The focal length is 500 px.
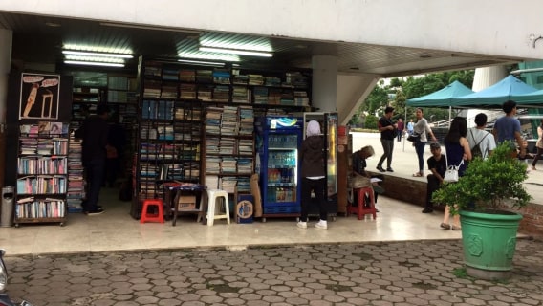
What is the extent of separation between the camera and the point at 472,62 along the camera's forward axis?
884 cm

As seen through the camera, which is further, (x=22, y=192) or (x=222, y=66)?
(x=222, y=66)

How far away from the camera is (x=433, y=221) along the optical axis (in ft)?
27.7

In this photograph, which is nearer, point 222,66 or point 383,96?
point 222,66

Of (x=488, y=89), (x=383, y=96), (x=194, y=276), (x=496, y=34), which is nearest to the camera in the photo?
(x=194, y=276)

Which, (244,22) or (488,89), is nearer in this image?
(244,22)

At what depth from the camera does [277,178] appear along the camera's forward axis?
8.01 meters

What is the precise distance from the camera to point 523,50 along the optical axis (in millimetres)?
7530

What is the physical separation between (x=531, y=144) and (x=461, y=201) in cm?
1715

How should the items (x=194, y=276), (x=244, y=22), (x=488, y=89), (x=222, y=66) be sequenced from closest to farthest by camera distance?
(x=194, y=276) < (x=244, y=22) < (x=222, y=66) < (x=488, y=89)

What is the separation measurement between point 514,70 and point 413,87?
72.7 feet

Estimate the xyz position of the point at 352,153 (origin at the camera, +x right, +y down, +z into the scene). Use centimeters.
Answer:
(141, 1, 870)

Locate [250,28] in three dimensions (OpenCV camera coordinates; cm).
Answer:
(-26, -158, 632)

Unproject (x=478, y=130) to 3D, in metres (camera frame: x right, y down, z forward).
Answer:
(3.29, -0.36, 7.89)

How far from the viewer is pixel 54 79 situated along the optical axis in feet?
23.5

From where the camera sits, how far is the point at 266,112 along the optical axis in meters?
8.76

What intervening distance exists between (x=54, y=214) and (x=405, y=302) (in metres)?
4.97

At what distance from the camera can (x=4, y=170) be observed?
22.9 feet

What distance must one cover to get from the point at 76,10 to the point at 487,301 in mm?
5254

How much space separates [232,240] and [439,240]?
9.74ft

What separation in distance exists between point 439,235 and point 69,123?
567cm

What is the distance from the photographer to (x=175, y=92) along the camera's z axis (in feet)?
27.0

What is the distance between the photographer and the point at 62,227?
23.0 feet
